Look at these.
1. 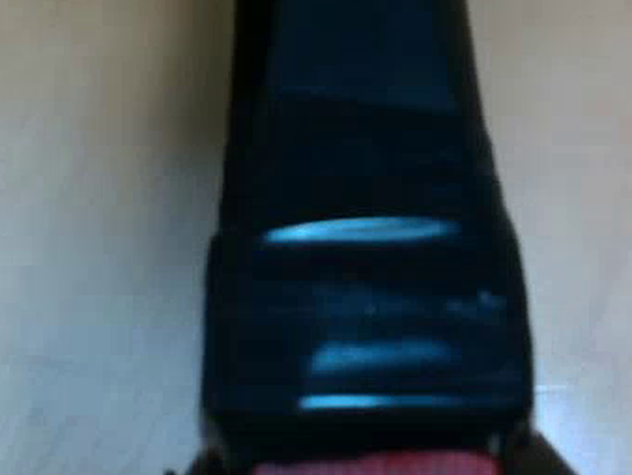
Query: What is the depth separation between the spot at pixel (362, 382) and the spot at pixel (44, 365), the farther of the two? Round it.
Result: approximately 0.19 m
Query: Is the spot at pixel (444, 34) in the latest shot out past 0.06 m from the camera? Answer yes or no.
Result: yes
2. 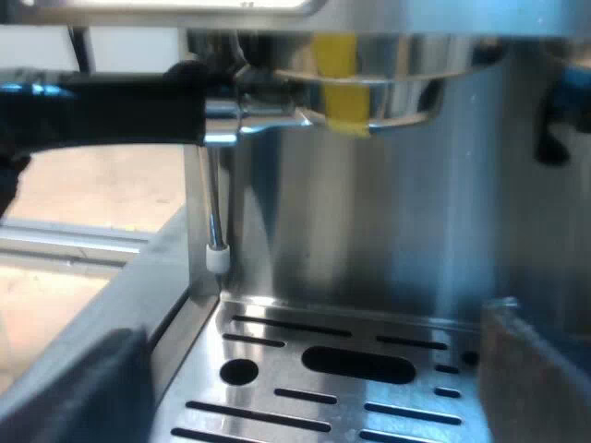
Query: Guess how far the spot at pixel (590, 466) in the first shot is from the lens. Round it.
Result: approximately 0.26 m
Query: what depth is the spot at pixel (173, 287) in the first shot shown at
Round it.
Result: approximately 0.28 m
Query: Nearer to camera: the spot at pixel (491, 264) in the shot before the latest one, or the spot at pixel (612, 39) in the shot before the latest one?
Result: the spot at pixel (491, 264) in the shot before the latest one
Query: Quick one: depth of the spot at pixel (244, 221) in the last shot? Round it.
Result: approximately 0.31 m
